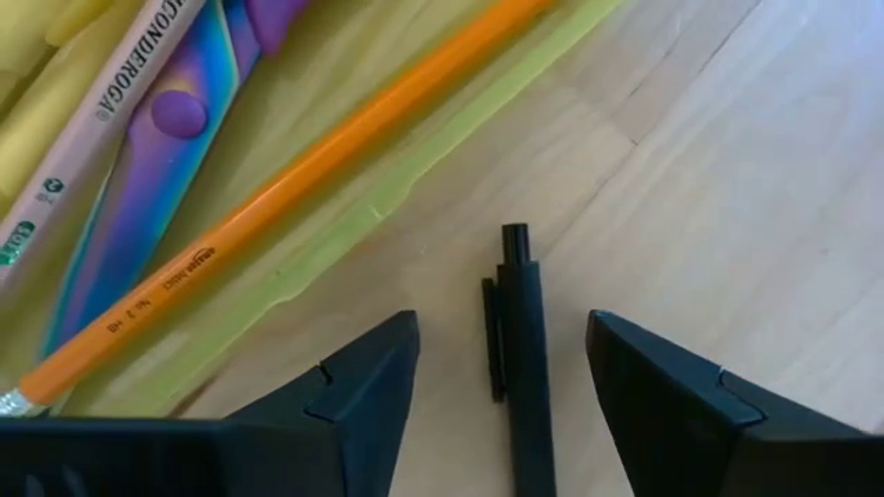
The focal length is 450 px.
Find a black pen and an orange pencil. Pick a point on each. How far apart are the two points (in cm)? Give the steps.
Black pen: at (524, 362), depth ≈ 9.5 cm
Orange pencil: at (292, 181), depth ≈ 8.7 cm
Gap across the image ≈ 6.0 cm
Depth gap = 9.5 − 8.7 = 0.8 cm
Distance = √(gap across the image² + depth gap²) = √(6.0² + 0.8²) = 6.1 cm
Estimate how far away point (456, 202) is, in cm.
9.5
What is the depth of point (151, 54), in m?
0.081
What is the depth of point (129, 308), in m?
0.084
